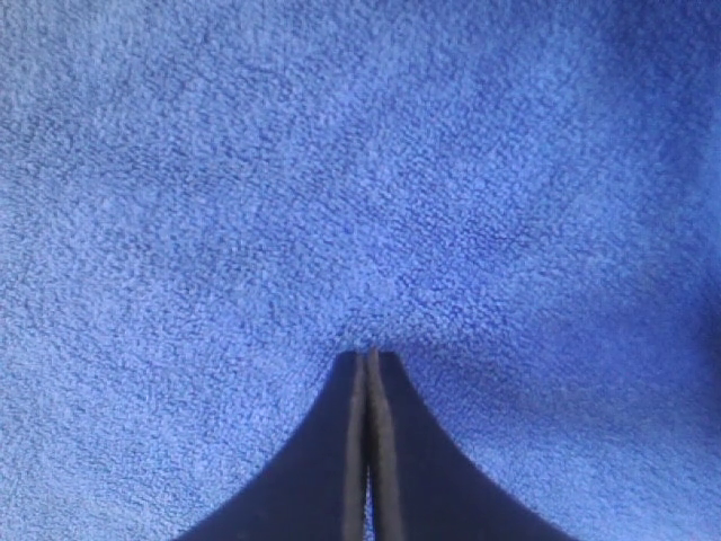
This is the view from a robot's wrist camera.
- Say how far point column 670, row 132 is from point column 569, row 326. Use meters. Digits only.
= 0.041
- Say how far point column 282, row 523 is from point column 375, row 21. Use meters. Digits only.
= 0.081
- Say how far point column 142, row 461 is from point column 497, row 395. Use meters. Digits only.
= 0.085
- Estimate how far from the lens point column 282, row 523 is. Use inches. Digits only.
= 2.4
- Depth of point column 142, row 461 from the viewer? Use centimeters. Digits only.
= 13.4
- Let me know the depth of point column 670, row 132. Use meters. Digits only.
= 0.100
